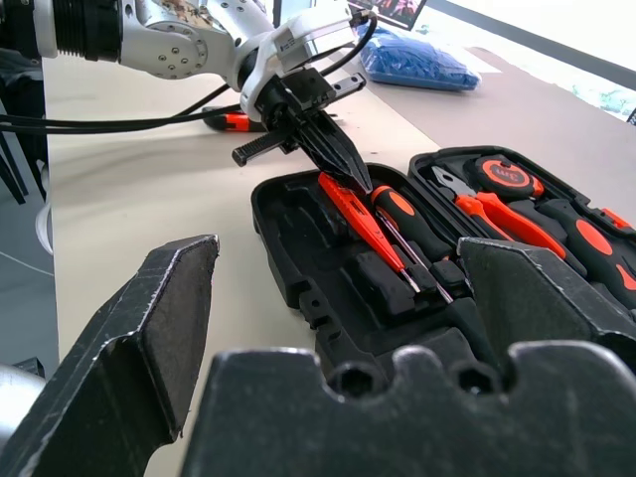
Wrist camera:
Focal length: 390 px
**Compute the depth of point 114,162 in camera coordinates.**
Estimated at 33.2 centimeters.

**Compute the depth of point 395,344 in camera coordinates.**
Estimated at 22.0 centimeters.

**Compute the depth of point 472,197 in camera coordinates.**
Estimated at 32.0 centimeters.

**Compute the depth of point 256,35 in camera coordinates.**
Estimated at 29.6 centimeters.

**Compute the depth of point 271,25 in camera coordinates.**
Estimated at 30.5 centimeters.

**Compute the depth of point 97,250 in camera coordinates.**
Estimated at 25.8 centimeters.

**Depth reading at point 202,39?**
That's 29.1 centimeters.

